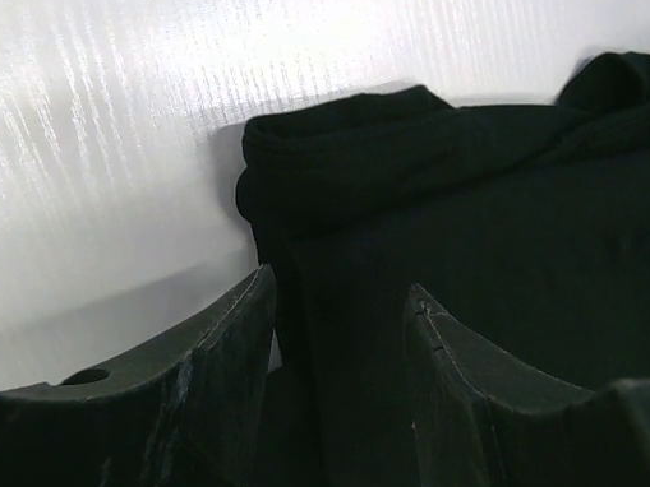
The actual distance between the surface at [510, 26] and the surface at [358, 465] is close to 19.6 centimeters.
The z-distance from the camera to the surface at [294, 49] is 17.4 centimeters.
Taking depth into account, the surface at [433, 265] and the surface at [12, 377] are 14.0 centimeters apart.
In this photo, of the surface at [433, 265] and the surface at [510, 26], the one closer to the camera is the surface at [433, 265].
